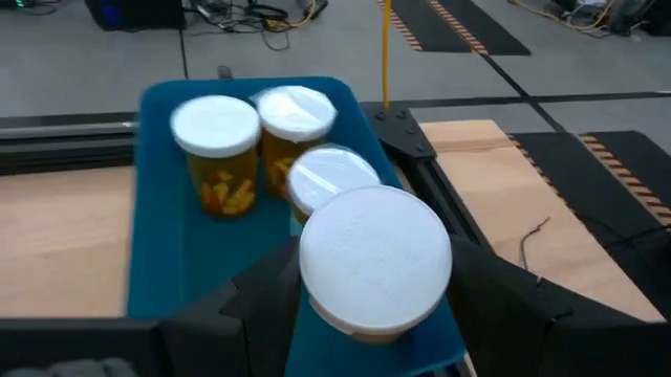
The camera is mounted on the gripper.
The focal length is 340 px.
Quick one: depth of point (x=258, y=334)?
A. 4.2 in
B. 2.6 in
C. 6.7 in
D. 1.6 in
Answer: B. 2.6 in
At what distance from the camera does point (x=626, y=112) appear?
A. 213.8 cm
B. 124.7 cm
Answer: A. 213.8 cm
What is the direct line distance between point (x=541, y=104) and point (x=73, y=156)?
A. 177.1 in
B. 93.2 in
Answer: B. 93.2 in
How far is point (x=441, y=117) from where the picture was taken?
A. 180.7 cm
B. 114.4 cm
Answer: A. 180.7 cm
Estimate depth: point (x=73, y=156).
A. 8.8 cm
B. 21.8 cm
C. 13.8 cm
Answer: B. 21.8 cm
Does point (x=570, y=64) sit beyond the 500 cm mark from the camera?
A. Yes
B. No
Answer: B. No
